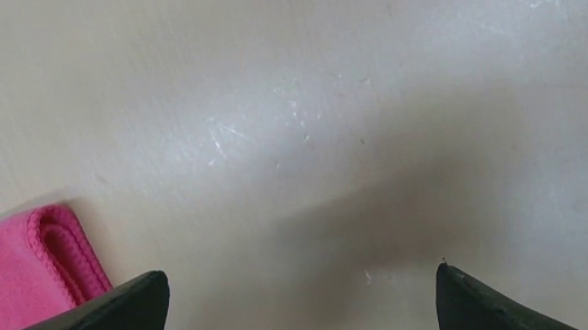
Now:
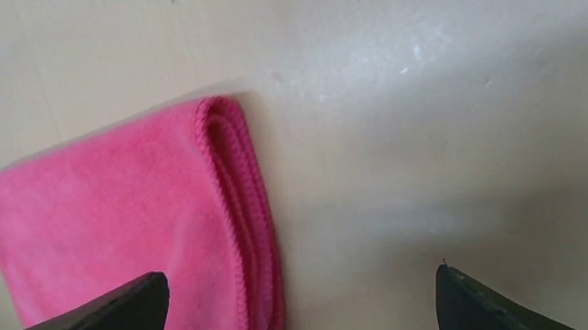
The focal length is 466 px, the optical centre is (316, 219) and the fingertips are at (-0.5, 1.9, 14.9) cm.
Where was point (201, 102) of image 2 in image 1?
[32, 213]
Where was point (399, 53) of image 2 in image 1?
[205, 149]
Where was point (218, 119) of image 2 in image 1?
[54, 228]
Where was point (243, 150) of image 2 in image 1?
[83, 254]
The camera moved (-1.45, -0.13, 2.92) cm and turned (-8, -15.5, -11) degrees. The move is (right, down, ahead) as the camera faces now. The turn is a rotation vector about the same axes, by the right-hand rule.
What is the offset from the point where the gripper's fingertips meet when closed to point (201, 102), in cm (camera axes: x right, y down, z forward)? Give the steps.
Same point in image 1: (32, 213)
Lens distortion: too large to triangulate
Depth by eye: about 19.8 cm
Right of the camera = (x - centre x) * depth / focal length = (201 - 316) * 19.8 / 466 = -4.9 cm
Down from the camera = (y - centre y) * depth / focal length = (102 - 219) * 19.8 / 466 = -5.0 cm
From the fingertips = (right, down, depth) - fingertips = (-4.9, -5.0, 19.8) - (-0.5, 1.9, 14.9) = (-4.4, -6.9, 4.9) cm
Would the fingertips close on that exact spot? no
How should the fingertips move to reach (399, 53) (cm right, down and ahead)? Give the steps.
Same point in image 1: (205, 149)
Lens distortion: small
Without the rotation = (205, 149) rotated by (8, 15.5, 11) degrees = (353, 75)
Parallax in x = 353 - 399 = -46 px
Pixels from centre = 353 - 316 = 37 px
Depth = (focal length * move right - pixels from centre * move ahead) / parallax = (466 * (-1.45) - 37 * 2.92) / (-46) = (-675.7 - 108.04) / (-46) = -783.74 / (-46) = 17.0 cm
Right of the camera = (x - centre x) * depth / focal length = (399 - 316) * 17.0 / 466 = 3.0 cm
Down from the camera = (y - centre y) * depth / focal length = (53 - 219) * 17.0 / 466 = -6.1 cm
From the fingertips = (right, down, depth) - fingertips = (3.0, -6.1, 17.0) - (-0.5, 1.9, 14.9) = (3.5, -8.0, 2.1) cm
Would the fingertips close on that exact spot? no
